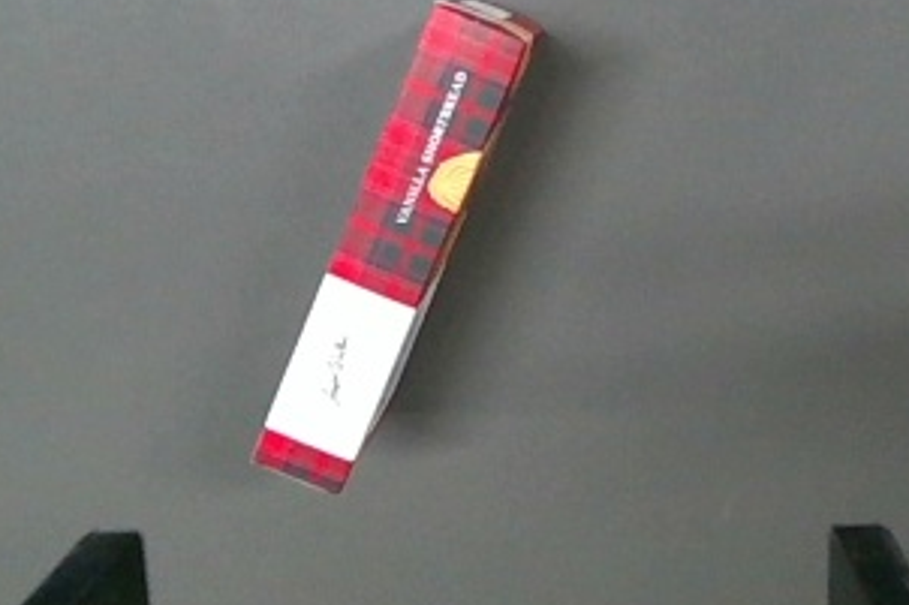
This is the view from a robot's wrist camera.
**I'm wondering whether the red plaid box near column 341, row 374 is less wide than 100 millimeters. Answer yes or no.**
yes

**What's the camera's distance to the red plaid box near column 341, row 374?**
496 millimeters

